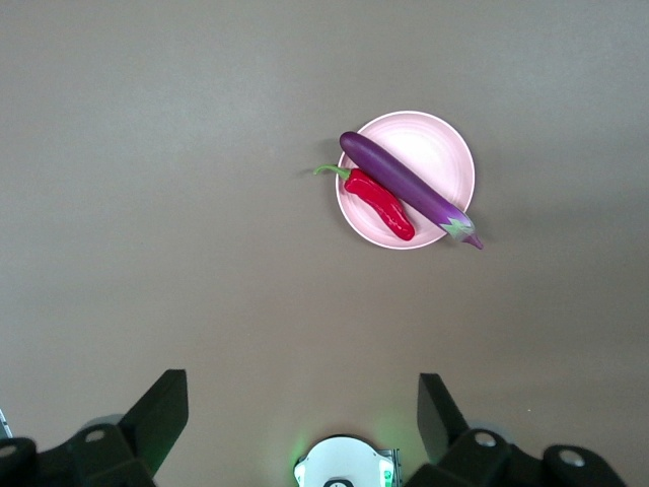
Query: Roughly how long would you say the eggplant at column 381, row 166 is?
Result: 25.8 cm
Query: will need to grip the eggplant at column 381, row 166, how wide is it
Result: 3.9 cm
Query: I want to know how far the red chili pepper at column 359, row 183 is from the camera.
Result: 55.9 cm
